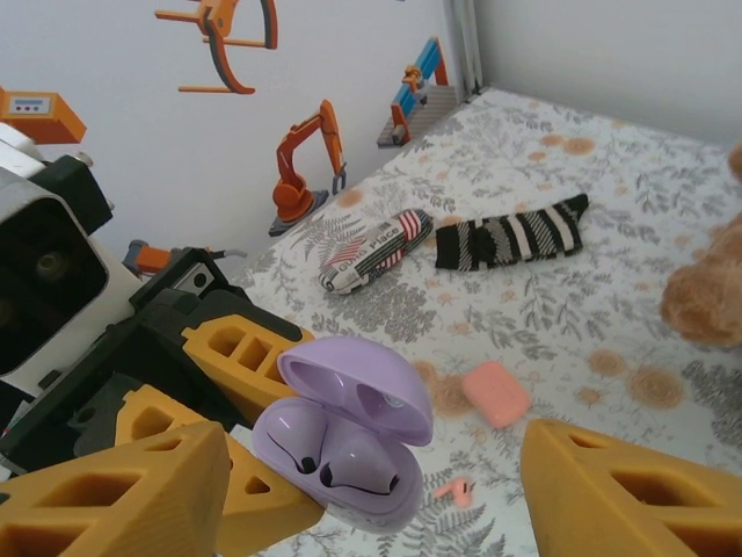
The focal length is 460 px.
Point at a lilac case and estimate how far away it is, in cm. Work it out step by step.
Pixel: (364, 388)
Endpoints: (322, 505), (380, 345)
Size in the image = sqrt((380 - 322)**2 + (505 - 345)**2) = 170 px
Actual size ~ 4.4 cm
Distance = focal length * actual size / size in the image = 460 * 4.4 / 170 = 11.9 cm
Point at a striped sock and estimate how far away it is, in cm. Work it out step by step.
Pixel: (493, 243)
Endpoints: (437, 257), (577, 224)
Size in the image = sqrt((577 - 437)**2 + (257 - 224)**2) = 144 px
Actual size ~ 16.3 cm
Distance = focal length * actual size / size in the image = 460 * 16.3 / 144 = 52.1 cm
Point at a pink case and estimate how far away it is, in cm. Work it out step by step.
Pixel: (495, 393)
Endpoints: (474, 370), (518, 418)
Size in the image = sqrt((518 - 474)**2 + (418 - 370)**2) = 65 px
Actual size ~ 5.6 cm
Distance = focal length * actual size / size in the image = 460 * 5.6 / 65 = 39.6 cm
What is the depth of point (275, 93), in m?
0.657
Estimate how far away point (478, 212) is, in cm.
59.8
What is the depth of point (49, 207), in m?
0.117
